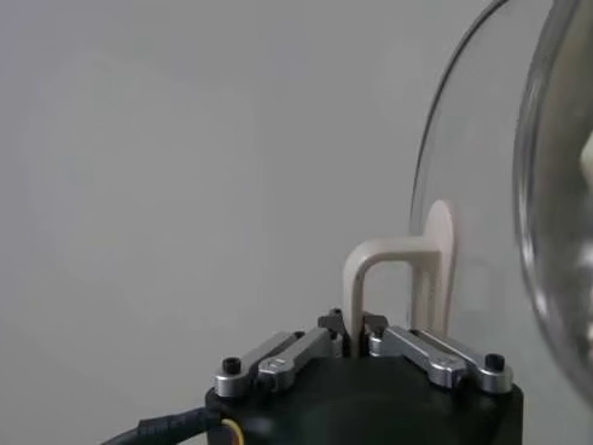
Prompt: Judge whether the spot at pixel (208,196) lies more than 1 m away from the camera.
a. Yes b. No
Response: b. No

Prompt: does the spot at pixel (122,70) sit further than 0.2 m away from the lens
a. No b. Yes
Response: b. Yes

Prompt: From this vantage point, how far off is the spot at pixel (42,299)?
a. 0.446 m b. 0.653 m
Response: b. 0.653 m

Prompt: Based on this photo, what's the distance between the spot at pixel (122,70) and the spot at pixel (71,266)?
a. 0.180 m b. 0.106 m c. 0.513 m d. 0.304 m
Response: d. 0.304 m

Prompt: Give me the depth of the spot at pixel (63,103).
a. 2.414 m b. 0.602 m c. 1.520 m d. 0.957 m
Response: b. 0.602 m

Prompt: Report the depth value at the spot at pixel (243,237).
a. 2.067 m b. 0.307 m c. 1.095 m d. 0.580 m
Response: d. 0.580 m

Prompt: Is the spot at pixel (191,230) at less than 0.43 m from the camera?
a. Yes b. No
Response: b. No

